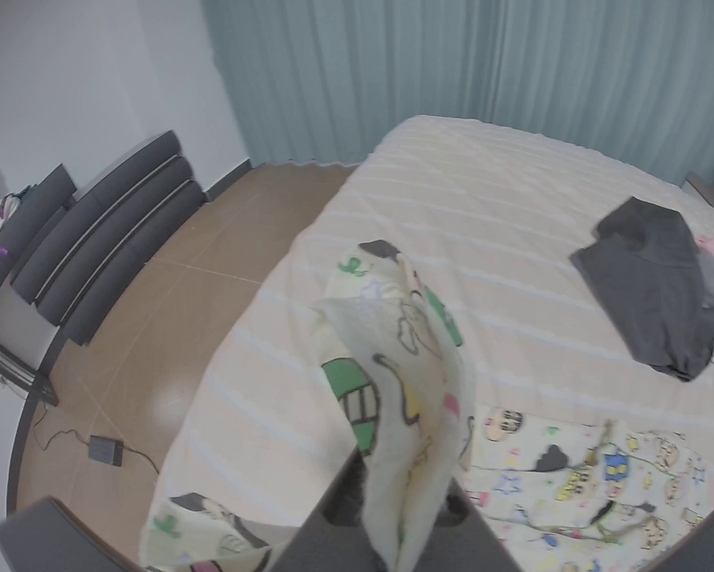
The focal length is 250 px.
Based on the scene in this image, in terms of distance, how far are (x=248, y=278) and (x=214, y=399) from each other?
0.89 metres

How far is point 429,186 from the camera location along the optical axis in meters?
0.54

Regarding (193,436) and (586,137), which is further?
(586,137)

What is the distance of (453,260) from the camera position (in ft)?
1.25

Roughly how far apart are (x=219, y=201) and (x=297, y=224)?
2.702 feet

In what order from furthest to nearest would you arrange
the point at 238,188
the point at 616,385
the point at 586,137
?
the point at 238,188, the point at 586,137, the point at 616,385

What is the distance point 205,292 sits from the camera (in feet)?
3.65

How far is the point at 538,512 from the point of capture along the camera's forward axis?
0.491 feet

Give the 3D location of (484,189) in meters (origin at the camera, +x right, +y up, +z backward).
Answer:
(0.287, 0.227, -0.508)

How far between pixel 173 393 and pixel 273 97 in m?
1.72

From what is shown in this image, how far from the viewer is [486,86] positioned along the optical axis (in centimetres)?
92.1

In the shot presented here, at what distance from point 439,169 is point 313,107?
1256 mm

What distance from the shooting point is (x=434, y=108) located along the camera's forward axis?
1132 mm

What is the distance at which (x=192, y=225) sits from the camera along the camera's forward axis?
152.2cm

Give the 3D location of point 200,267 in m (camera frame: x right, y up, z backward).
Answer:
(-0.822, 0.106, -1.221)

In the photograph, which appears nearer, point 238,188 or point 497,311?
point 497,311

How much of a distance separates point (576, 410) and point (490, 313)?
17.3cm

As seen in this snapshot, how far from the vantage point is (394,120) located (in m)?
1.29

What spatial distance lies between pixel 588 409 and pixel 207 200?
212.8 centimetres

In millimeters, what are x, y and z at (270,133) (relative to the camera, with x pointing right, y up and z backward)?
(-647, 1096, -1633)

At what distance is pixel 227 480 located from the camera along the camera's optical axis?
0.731ft

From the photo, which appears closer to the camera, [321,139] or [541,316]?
[541,316]

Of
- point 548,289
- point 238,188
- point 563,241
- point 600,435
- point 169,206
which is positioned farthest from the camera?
point 238,188
